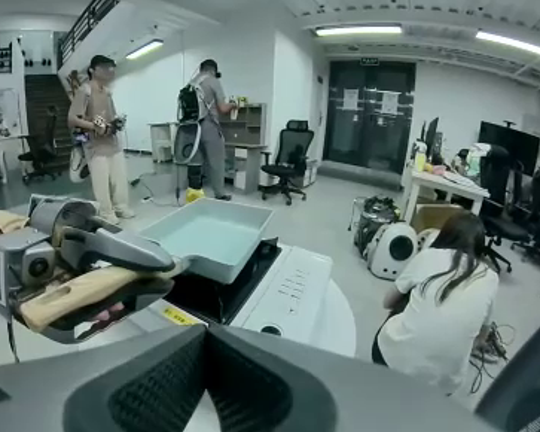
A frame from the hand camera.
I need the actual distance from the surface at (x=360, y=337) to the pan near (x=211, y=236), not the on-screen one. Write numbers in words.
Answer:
one hundred fifteen centimetres
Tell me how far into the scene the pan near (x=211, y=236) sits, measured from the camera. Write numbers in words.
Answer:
thirty-eight centimetres
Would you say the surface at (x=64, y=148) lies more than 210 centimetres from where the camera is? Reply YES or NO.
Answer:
YES
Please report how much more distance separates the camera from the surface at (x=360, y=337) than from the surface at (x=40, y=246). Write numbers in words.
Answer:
one hundred three centimetres
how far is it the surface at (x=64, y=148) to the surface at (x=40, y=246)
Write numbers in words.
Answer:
five hundred five centimetres
